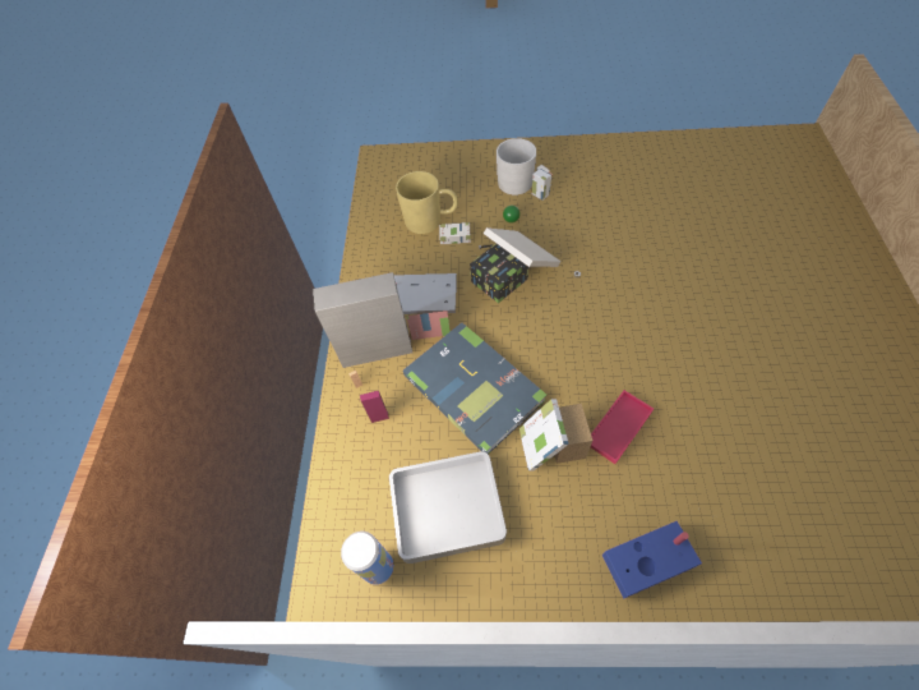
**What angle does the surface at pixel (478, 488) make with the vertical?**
Approx. 90 degrees

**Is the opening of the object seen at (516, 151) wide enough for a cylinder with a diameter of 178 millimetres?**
No

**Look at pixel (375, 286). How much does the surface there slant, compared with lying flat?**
Approx. 0 degrees

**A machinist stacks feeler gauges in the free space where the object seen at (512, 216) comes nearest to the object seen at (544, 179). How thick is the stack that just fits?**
Approx. 77 millimetres

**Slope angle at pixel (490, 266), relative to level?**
Approx. 0 degrees

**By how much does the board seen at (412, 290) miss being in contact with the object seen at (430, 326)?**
Approx. 39 millimetres

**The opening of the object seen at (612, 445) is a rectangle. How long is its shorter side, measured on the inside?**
Approx. 55 millimetres

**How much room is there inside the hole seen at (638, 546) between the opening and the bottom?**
Approx. 6 millimetres

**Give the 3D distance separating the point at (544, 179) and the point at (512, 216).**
Approx. 115 millimetres

